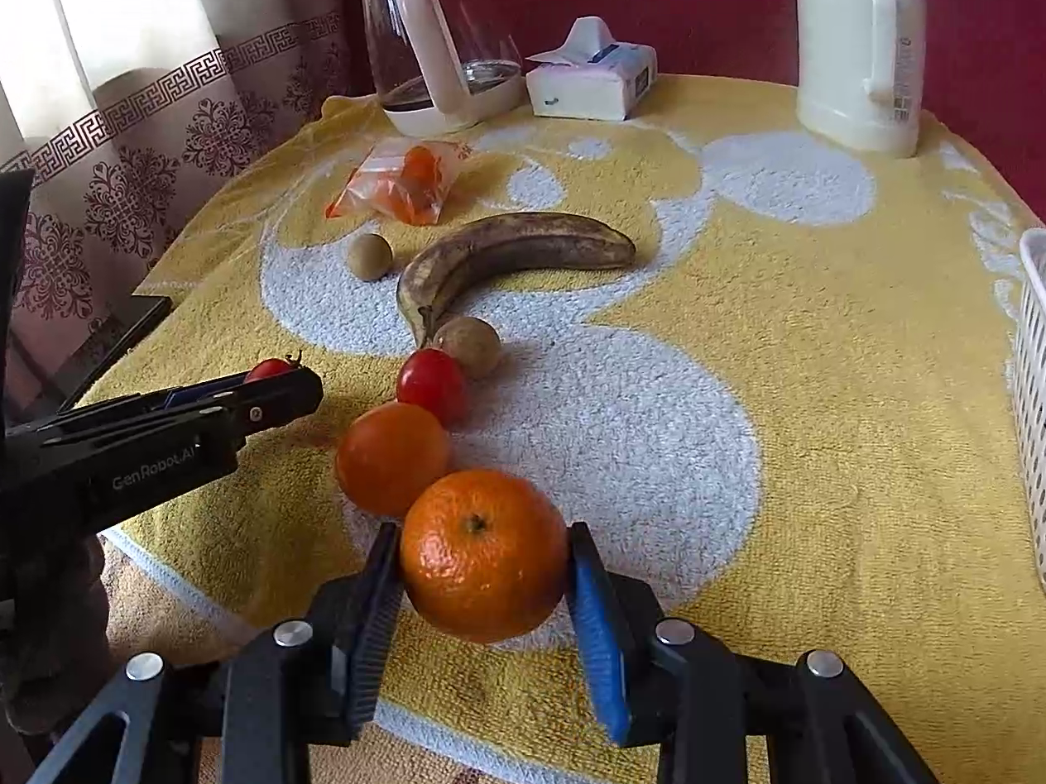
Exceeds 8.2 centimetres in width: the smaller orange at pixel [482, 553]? No.
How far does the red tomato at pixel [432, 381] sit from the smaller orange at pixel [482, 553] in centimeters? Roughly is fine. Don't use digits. Ten centimetres.
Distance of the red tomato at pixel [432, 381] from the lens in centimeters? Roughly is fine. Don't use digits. Nineteen centimetres.
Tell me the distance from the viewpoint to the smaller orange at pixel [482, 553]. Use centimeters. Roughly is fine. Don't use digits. Ten centimetres.
